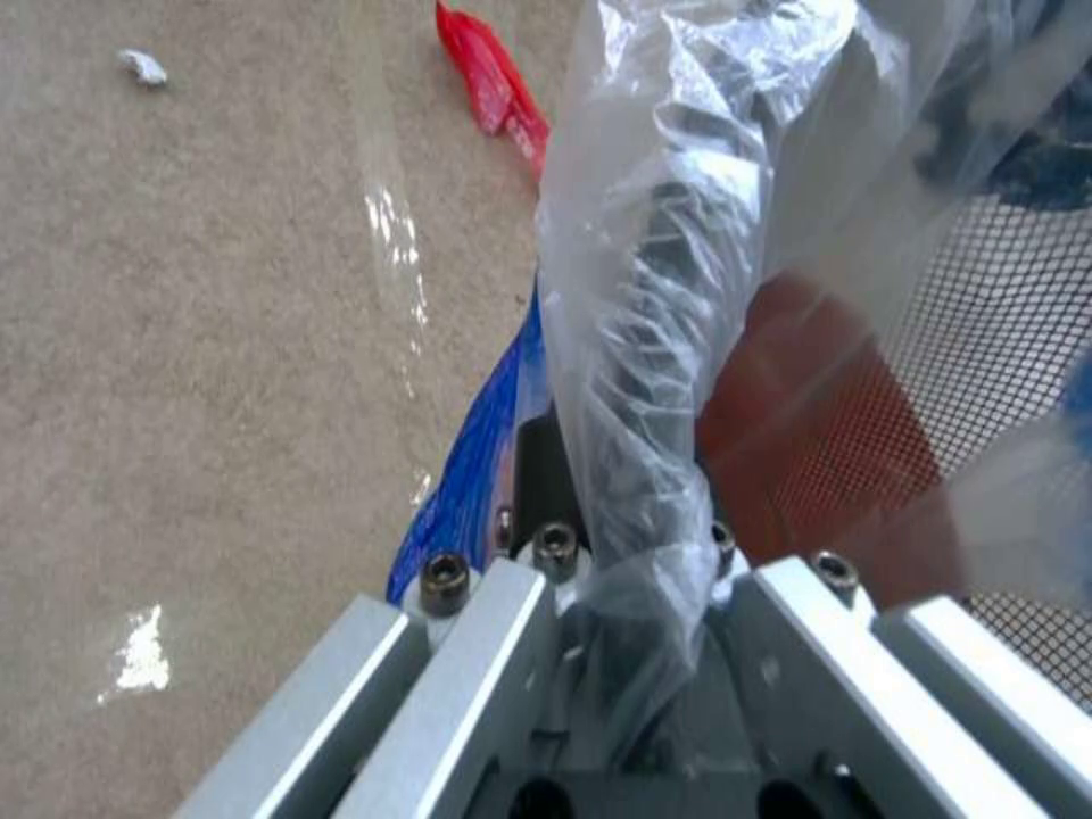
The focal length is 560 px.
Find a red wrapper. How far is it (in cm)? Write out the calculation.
Location: (496, 81)
Edge pixels: (469, 97), (518, 71)
Apparent size = sqrt((518 - 469)^2 + (97 - 71)^2) = 55 px
Real size ≈ 5.9 cm
Depth = focal length * real size / apparent size = 560 * 5.9 / 55 = 60.1 cm
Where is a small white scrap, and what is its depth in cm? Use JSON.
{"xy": [142, 67], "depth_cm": 49.5}
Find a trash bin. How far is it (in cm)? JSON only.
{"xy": [819, 455], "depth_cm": 21.6}
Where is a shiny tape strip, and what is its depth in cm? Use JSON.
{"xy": [391, 243], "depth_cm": 53.5}
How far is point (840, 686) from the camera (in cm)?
6.7
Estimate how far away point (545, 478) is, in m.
0.110
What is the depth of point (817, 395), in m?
0.209
